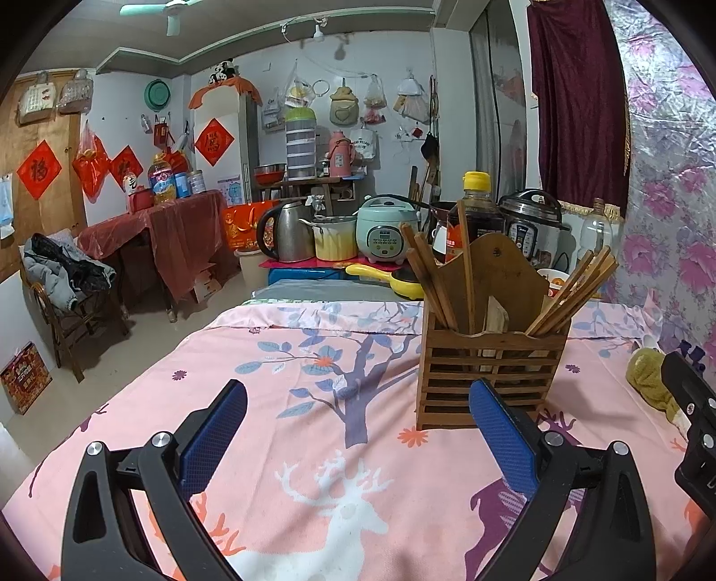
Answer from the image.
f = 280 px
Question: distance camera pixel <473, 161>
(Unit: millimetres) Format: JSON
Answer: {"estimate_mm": 1863}

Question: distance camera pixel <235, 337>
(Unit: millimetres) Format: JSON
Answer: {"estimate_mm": 461}

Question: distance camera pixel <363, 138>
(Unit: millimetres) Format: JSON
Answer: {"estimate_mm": 1982}

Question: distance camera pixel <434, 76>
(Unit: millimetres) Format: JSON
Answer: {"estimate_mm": 1638}

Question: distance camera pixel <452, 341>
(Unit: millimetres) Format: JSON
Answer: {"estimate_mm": 231}

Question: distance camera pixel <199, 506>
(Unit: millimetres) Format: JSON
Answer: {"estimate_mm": 160}

